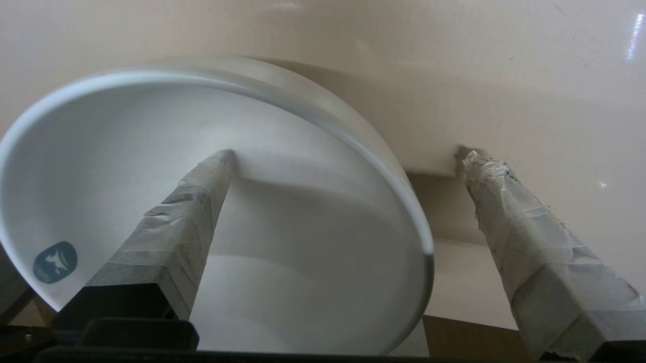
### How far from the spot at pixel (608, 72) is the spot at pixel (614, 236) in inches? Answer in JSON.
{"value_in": 2.9}

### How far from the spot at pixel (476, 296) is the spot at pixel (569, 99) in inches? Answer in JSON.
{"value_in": 4.1}

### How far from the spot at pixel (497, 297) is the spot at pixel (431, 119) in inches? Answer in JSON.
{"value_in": 4.2}

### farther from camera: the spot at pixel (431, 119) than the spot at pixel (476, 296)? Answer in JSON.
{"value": false}

